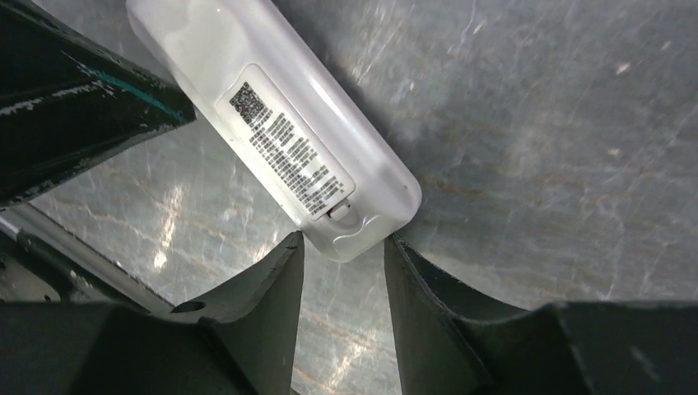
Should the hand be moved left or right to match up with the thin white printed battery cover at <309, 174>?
Left
